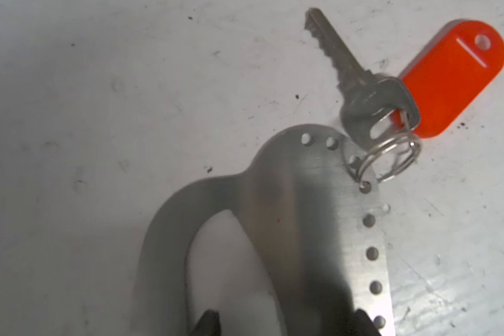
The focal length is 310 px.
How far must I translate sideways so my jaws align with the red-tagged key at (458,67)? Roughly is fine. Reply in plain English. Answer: I need to move sideways to line up with the red-tagged key at (458,67), and the move is 7 cm to the right.
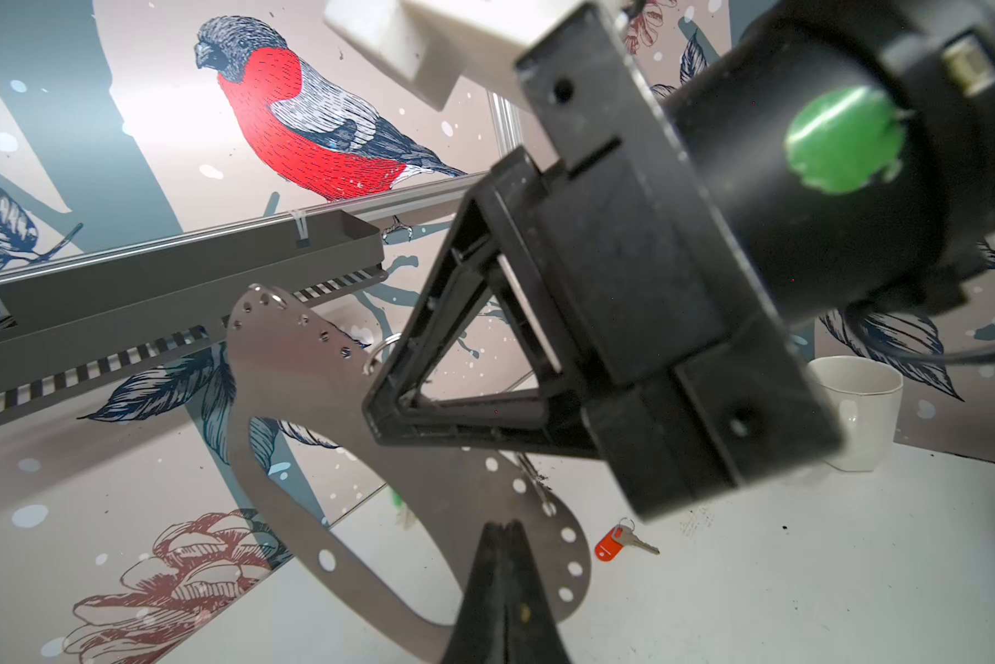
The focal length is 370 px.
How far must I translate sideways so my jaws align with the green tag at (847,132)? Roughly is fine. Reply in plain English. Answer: I need to move sideways to line up with the green tag at (847,132), and the move is 6 cm to the right.
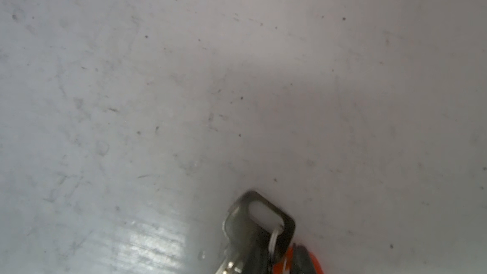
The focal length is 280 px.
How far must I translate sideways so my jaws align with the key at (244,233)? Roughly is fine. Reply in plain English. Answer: I need to move sideways to line up with the key at (244,233), and the move is 1 cm to the left.
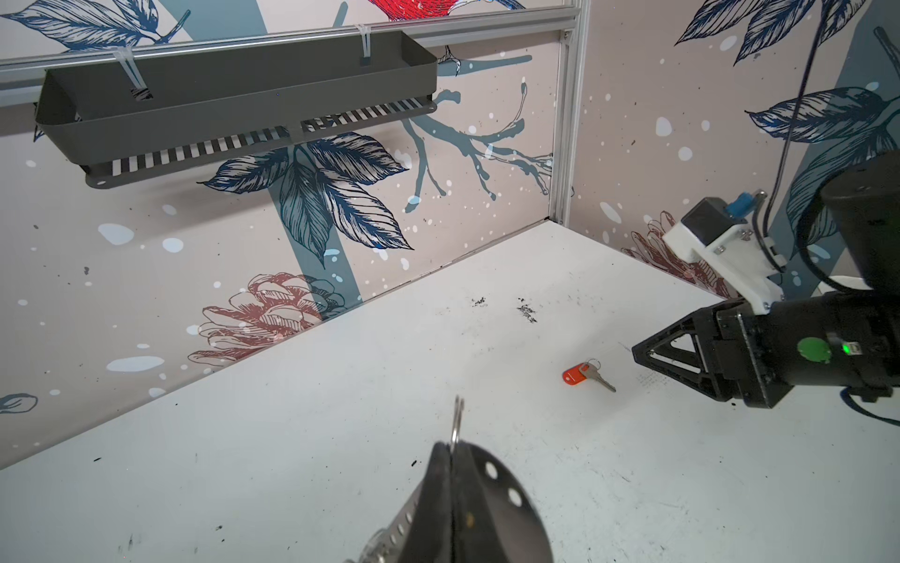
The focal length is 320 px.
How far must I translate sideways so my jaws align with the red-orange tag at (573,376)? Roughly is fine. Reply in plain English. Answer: I need to move sideways to line up with the red-orange tag at (573,376), and the move is 19 cm to the right.
